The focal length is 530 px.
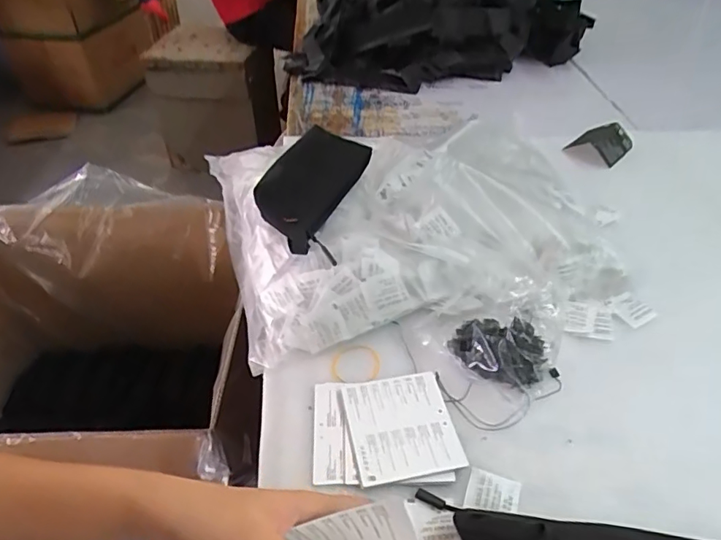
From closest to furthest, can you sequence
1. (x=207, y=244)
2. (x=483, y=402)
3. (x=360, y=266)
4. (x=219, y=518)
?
(x=219, y=518) < (x=483, y=402) < (x=360, y=266) < (x=207, y=244)

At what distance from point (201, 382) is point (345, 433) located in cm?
73.7

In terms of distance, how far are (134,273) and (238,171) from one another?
18.39 inches

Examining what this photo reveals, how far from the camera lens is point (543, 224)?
1.968ft

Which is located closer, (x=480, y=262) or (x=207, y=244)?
(x=480, y=262)

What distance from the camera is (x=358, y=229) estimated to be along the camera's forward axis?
1.931 feet

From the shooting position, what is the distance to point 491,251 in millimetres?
580

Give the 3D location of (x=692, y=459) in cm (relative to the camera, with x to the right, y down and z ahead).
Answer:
(28.1, 16.1, 44.8)

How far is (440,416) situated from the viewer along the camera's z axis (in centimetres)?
47.7

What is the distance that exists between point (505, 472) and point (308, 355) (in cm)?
21.3

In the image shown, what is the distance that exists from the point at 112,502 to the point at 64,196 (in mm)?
835

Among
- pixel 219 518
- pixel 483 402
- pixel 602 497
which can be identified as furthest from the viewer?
pixel 483 402

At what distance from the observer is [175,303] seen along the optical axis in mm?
1067

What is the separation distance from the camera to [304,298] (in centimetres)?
54.2

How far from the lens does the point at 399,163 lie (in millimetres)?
704

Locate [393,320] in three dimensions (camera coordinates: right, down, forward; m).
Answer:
(0.035, 0.054, 0.557)

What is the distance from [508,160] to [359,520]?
56.9 cm

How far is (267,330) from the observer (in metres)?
0.544

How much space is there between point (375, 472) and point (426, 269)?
221mm

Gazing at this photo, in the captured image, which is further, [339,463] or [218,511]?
[339,463]

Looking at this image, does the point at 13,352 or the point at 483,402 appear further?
the point at 13,352

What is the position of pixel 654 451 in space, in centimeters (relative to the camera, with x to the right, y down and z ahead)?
(25.4, 15.7, 45.6)

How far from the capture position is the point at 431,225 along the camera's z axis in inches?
23.24
